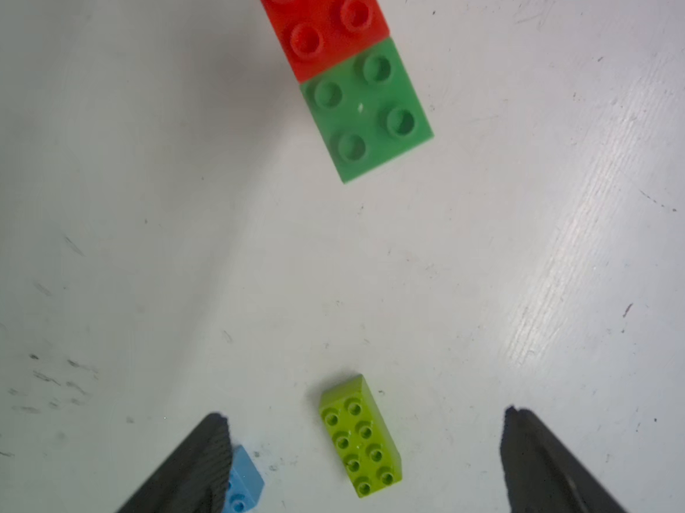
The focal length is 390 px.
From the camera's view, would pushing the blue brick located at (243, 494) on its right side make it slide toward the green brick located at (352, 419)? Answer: No
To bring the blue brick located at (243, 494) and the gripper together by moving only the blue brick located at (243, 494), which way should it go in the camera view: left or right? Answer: Right
